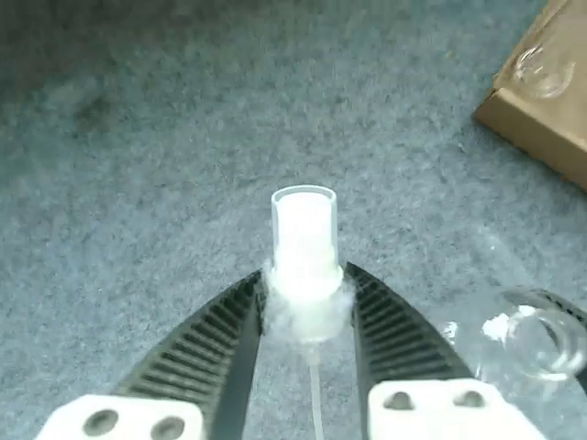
Quick one: depth of pixel (223, 67) (cm)? -> 29.7
How far from the camera would you say pixel (60, 159) is (cm)? -> 29.7
So how far away from us is pixel (472, 247) in this picture (cm)? -> 27.6
ok so pixel (316, 74) and pixel (317, 263), which one is further away from the camera in this shot -> pixel (316, 74)
Measure the straight-line distance from pixel (317, 263) to pixel (316, 74). Use cm. -> 21.4
Would you say pixel (340, 115) lies more than 70 cm from where the camera is? Yes or no? -> No.
How far is pixel (219, 228) from me, looking through this camera (cm)? -> 28.5
